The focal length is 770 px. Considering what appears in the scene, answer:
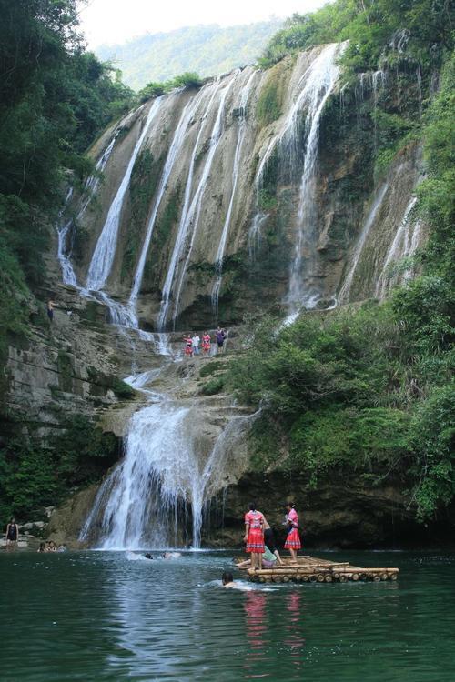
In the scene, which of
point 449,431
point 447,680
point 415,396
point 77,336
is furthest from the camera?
point 77,336

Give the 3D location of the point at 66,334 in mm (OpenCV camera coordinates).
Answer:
(-5736, -244, 27609)

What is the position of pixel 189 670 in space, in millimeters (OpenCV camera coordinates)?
(-313, 2737, 6414)

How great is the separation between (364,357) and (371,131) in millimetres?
14735

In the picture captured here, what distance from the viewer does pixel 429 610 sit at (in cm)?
954

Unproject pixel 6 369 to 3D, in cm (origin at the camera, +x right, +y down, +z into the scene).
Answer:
(-647, 84, 2267)

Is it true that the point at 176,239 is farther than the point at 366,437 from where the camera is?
Yes

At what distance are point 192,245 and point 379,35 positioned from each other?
1207 centimetres

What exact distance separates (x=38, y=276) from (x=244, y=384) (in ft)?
45.5

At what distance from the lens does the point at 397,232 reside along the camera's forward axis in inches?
1067

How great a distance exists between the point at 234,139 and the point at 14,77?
15540 mm

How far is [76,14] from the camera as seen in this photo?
2373cm

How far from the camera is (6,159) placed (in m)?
27.7

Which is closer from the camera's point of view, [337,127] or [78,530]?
[78,530]

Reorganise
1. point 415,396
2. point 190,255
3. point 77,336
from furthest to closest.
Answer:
point 190,255, point 77,336, point 415,396

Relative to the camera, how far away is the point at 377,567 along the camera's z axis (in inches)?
556

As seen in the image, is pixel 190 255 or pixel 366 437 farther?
pixel 190 255

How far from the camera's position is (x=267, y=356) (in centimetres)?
2158

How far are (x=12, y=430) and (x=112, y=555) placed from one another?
6665mm

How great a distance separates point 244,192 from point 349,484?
18.9 metres

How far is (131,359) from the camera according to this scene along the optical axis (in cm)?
3025

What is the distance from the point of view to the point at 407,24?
30531 millimetres

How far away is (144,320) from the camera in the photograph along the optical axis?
34.8 metres
